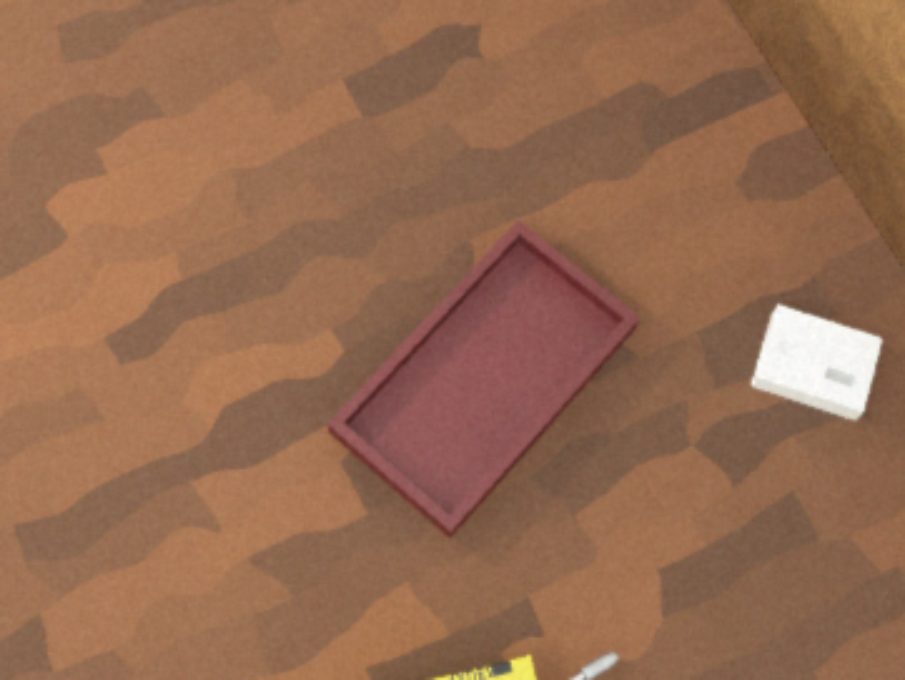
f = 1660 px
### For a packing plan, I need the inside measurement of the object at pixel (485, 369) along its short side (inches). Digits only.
3

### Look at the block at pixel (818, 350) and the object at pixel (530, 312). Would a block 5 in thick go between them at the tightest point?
no

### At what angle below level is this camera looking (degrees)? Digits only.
72

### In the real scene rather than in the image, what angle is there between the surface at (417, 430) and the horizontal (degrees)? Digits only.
0

